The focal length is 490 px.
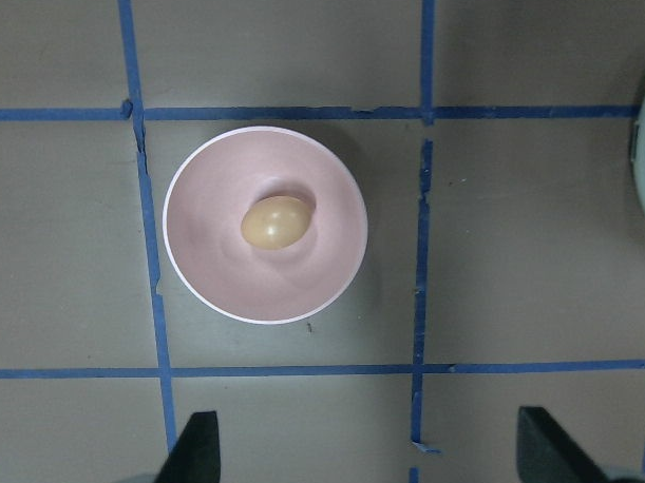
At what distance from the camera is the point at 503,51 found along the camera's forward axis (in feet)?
1.287

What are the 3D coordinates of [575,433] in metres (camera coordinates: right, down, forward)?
(0.254, 0.193, 0.486)

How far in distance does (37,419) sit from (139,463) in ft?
0.351

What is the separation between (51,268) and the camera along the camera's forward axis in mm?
433

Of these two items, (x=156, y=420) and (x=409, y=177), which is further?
(x=156, y=420)

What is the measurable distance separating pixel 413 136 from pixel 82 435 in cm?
42.2

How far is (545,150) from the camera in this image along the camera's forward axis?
0.413 meters

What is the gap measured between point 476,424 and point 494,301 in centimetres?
13.1

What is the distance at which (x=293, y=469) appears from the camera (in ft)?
1.614

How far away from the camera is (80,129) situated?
1.320ft

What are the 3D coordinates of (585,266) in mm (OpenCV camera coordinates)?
(238, 22, 440)

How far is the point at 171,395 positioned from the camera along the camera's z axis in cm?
46.8

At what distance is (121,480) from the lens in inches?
19.37

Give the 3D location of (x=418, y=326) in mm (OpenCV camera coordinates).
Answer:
(89, 79, 454)

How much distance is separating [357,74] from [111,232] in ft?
0.814

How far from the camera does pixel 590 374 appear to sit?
18.47 inches

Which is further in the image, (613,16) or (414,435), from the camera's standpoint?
(414,435)

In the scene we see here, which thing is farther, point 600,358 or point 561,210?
point 600,358

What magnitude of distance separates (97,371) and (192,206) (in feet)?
0.668

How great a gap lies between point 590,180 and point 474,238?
0.109 metres

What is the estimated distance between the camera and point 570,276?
0.443 metres
